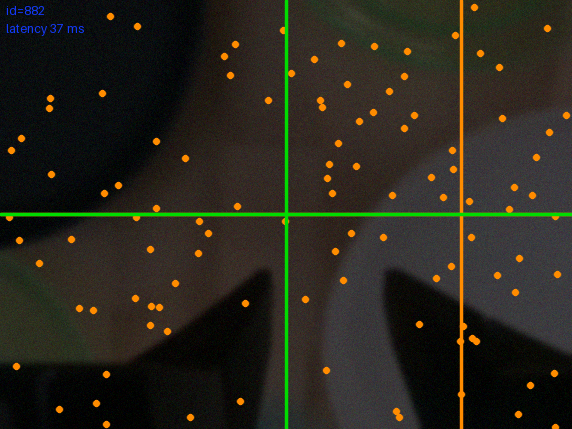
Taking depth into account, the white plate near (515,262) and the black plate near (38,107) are 209 millimeters apart.
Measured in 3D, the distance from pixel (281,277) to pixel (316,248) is 20 millimeters.
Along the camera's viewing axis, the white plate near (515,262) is 164 millimeters out.
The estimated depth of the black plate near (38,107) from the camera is 157 millimeters.
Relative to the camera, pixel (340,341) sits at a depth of 175 millimeters.
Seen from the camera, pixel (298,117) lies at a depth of 158 millimeters.
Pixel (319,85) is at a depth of 155 millimeters.
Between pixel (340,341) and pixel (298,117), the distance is 101 millimeters.
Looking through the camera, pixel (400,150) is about 158 millimeters away.
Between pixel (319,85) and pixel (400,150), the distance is 43 millimeters.
